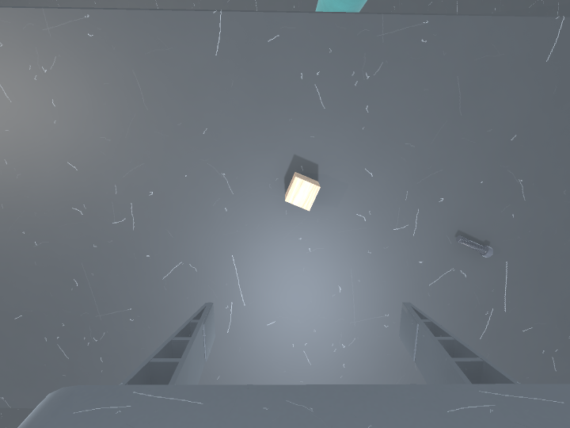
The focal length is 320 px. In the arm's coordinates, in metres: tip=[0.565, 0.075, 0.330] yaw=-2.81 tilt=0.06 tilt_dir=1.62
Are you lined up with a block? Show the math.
Block: pixel (302, 191)
Going straight down, the gripper lands at: (295, 183)
Error right in the image ≈ 0.008 m
Error up in the image ≈ -0.010 m
Image right, in the arm's axes = (cos(yaw), sin(yaw)) = (cos(-2.81), sin(-2.81)) = (-0.946, -0.326)
Image up, in the arm's axes = (-sin(yaw), cos(yaw)) = (0.326, -0.946)
Move = error right * image right + error up * image up = 0.008 * (-0.946, -0.326) + (-0.010) * (0.326, -0.946) = (-0.011, 0.007) m
New position = tip + move = (0.565, 0.075) + (-0.011, 0.007) = (0.554, 0.082) m
Distance to move = sqrt((-0.011)^2 + 0.007^2) = 0.013 m
Lined up (within 0.02 m)? 0.013 < 0.02, so yes
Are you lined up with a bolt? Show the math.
Bolt: pixel (476, 246)
Going straight down, the gripper lands at: (295, 183)
Error right in the image ≈ 0.251 m
Error up in the image ≈ -0.094 m
Image right, in the arm's axes = (cos(yaw), sin(yaw)) = (cos(-2.81), sin(-2.81)) = (-0.946, -0.326)
Image up, in the arm's axes = (-sin(yaw), cos(yaw)) = (0.326, -0.946)
Move = error right * image right + error up * image up = 0.251 * (-0.946, -0.326) + (-0.094) * (0.326, -0.946) = (-0.268, 0.007) m
New position = tip + move = (0.565, 0.075) + (-0.268, 0.007) = (0.297, 0.082) m
Distance to move = sqrt((-0.268)^2 + 0.007^2) = 0.268 m
Lined up (within 0.02 m)? 0.268 >= 0.02, so no
